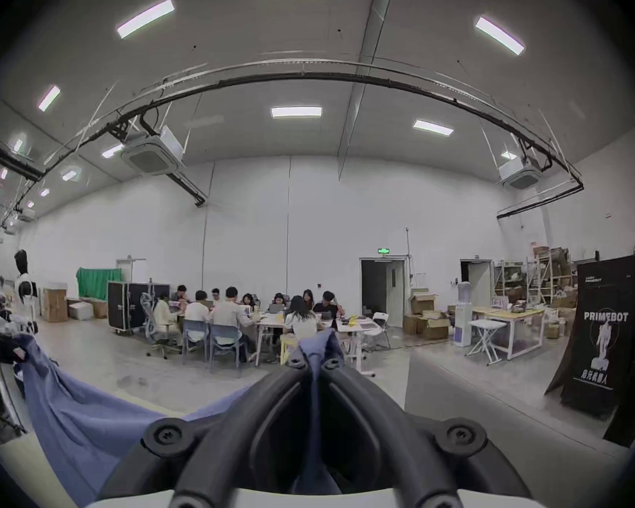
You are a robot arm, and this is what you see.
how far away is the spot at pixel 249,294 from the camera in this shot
473.1cm.
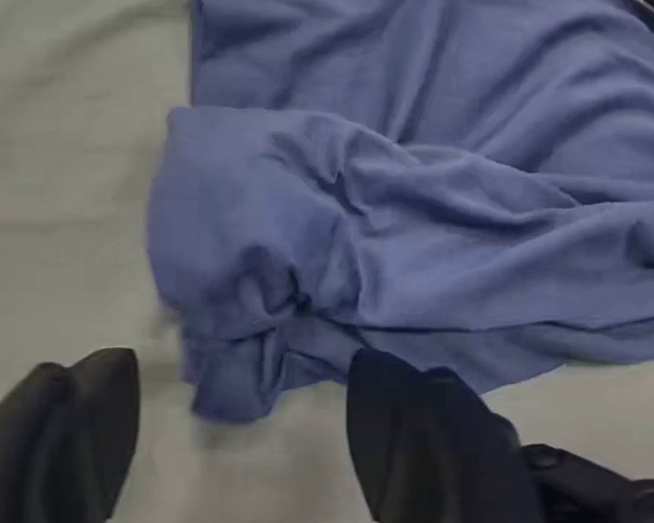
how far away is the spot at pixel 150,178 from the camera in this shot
16.5cm.
